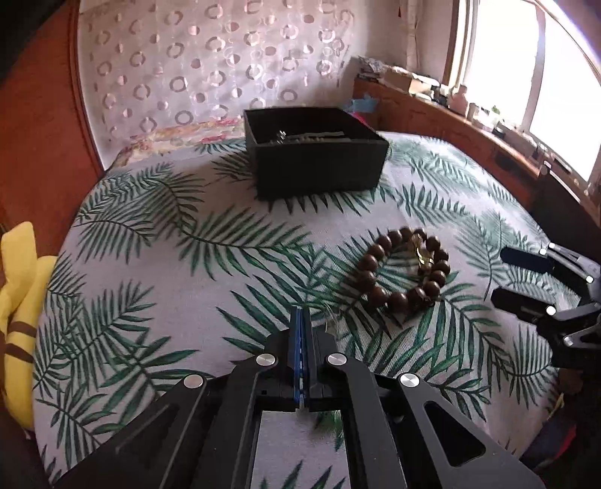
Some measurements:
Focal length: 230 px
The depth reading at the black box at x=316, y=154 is 18.2 cm.
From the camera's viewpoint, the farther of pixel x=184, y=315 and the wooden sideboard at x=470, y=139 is the wooden sideboard at x=470, y=139.
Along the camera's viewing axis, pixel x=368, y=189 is 23.0 cm out.
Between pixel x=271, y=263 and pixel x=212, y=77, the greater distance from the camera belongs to pixel x=212, y=77.
